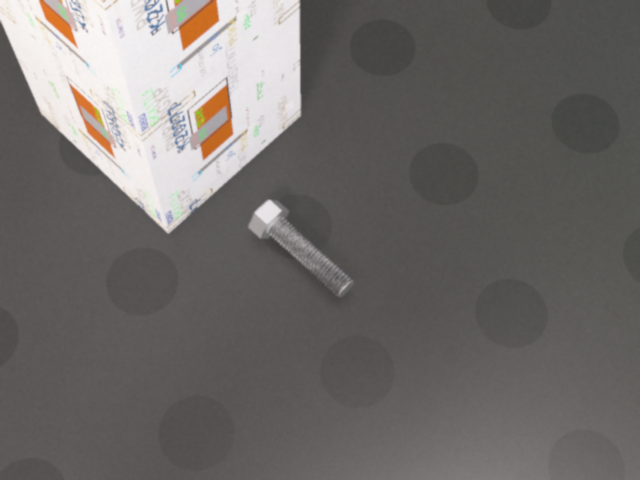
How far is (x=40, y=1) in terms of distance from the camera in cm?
31.5

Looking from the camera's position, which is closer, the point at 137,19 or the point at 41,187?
the point at 137,19

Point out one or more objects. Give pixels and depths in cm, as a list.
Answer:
- bolt [298,246]: 39.3 cm

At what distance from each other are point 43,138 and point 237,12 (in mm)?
121

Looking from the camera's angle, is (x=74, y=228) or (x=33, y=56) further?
(x=74, y=228)

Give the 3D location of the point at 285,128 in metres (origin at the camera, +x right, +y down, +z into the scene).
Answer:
(-0.013, -0.041, 0.420)

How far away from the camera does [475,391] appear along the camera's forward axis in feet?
1.26

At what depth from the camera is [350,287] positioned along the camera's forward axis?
1.289 ft

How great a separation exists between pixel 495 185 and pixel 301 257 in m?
0.08

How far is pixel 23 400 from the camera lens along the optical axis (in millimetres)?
381

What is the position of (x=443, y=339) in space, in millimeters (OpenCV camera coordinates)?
(42, 34, 390)

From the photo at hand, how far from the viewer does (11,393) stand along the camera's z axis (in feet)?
1.25

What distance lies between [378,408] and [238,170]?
0.329 feet

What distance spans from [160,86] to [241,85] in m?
0.05

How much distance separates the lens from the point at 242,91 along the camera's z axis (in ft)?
1.21

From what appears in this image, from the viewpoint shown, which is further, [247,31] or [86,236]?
[86,236]

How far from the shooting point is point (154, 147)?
1.144 ft

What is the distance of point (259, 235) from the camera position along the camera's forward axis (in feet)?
1.30
